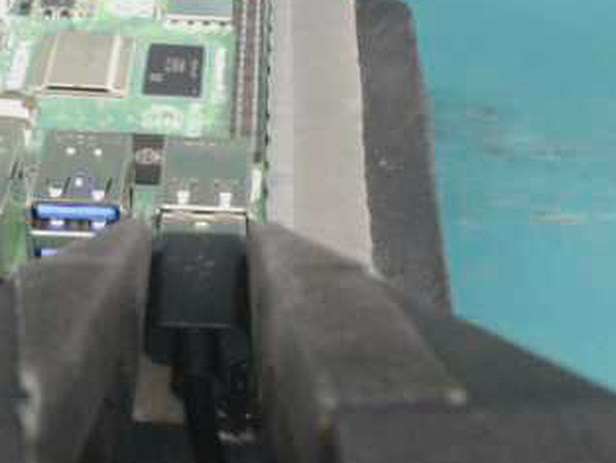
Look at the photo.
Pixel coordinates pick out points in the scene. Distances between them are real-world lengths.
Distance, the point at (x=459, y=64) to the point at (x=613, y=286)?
Straight line: 9 cm.
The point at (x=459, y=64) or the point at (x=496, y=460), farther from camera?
The point at (x=459, y=64), it's more distant.
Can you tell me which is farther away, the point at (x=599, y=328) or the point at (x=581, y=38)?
The point at (x=581, y=38) is farther.
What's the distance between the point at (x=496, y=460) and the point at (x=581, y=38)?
27 cm or so.
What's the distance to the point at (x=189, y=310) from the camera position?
It's about 16 cm away.
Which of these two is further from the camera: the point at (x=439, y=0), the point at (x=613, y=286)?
The point at (x=439, y=0), it's more distant.
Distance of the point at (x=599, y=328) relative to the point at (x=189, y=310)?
Looks like 12 cm.
